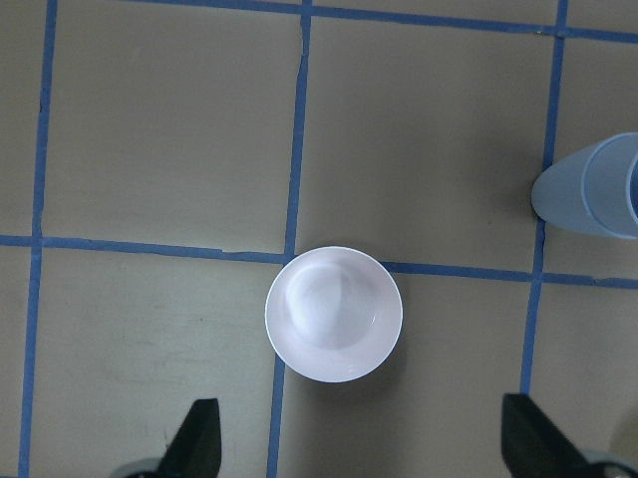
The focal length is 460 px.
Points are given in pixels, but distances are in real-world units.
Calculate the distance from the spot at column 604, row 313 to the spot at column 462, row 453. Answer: 19.5 cm.
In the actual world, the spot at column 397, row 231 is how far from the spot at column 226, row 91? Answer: 21.0 cm.
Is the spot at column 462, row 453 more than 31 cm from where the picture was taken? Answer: Yes.
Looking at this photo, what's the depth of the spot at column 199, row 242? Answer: 44.2 cm.
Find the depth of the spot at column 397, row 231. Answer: 44.4 cm.
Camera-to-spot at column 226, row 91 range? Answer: 43.8 cm.
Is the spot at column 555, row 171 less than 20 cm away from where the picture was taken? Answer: No.
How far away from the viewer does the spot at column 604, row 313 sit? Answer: 44.9 cm.
